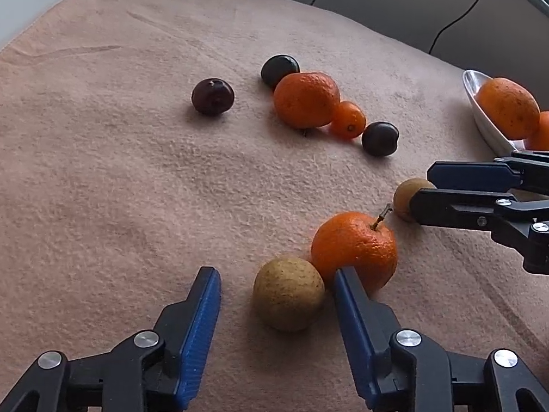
### How wide is the small orange fruit located at 306,98, so I know how far to open the claw? A rough figure will do.
I'd say 4 centimeters.

### How far is the small orange fruit located at 306,98 from the pinkish cloth located at 65,202? A rough figure will do.
That's roughly 14 centimeters.

### Next: the small orange fruit located at 306,98 or the pinkish cloth, which is closer to the camera?
The pinkish cloth sits closer.

